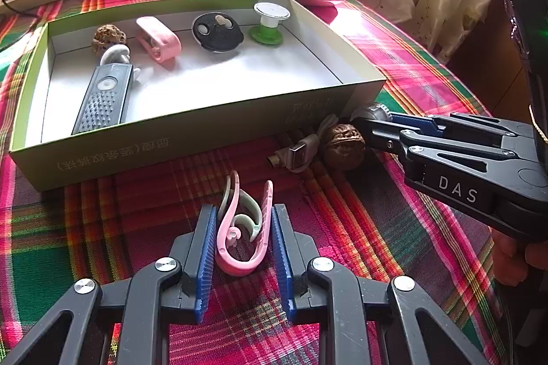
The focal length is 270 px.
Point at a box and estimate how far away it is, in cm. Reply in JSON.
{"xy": [219, 114], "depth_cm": 13.2}
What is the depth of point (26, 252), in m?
0.096
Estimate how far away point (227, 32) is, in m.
0.219
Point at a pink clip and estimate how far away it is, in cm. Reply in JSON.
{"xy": [163, 45], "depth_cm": 18.6}
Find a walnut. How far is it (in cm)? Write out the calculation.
Location: (343, 144)
Edges: (342, 123), (342, 170)
Size in pixels = 170 - 123 = 47 px
Real size ≈ 2.8 cm
Distance = focal length × real size / size in pixels = 270 × 2.8 / 47 = 16.1 cm
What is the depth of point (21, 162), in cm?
9.6
